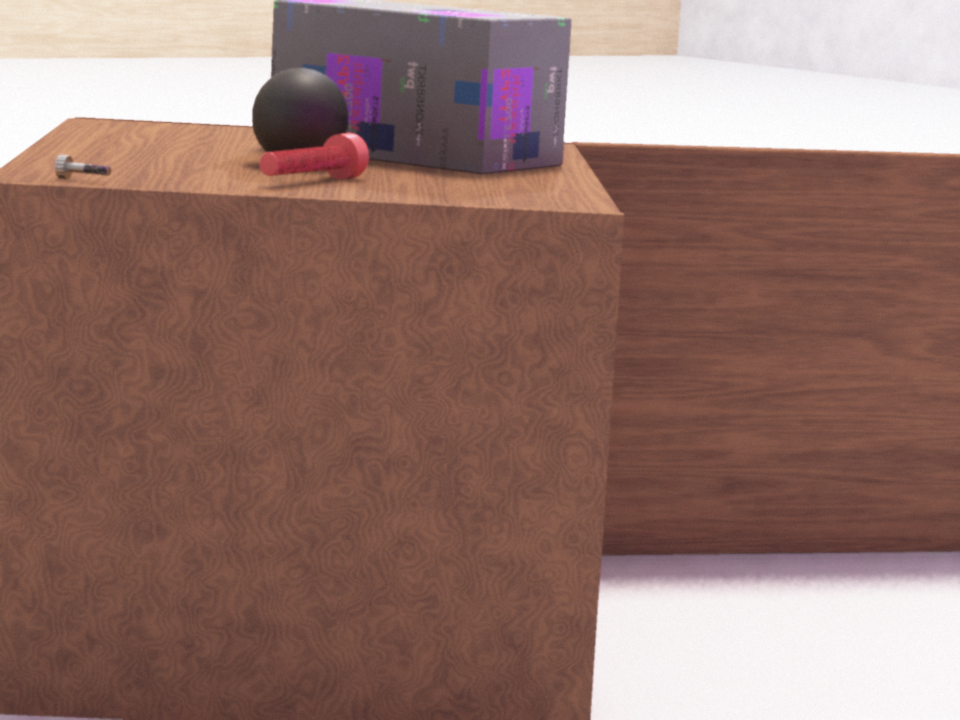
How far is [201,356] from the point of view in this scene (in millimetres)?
1023

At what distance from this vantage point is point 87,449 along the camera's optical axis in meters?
1.03

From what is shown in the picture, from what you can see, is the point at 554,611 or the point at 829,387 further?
the point at 829,387

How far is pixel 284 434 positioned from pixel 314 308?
5.3 cm

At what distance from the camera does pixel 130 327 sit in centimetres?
102.0

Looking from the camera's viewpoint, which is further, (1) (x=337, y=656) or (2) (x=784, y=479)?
(2) (x=784, y=479)

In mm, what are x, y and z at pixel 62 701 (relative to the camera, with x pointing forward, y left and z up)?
(1048, 171, -140)

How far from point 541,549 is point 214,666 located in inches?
5.59

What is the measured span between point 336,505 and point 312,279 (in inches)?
3.66

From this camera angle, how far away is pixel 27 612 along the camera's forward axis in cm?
104.0

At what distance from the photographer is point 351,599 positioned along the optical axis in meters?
1.04

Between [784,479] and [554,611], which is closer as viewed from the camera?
[554,611]

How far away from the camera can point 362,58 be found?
1164mm

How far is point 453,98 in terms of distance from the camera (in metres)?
1.14

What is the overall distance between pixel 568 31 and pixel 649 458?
0.26 meters

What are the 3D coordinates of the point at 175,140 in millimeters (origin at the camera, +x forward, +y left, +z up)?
(1205, 143, 103)

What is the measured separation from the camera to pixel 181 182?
1.05m
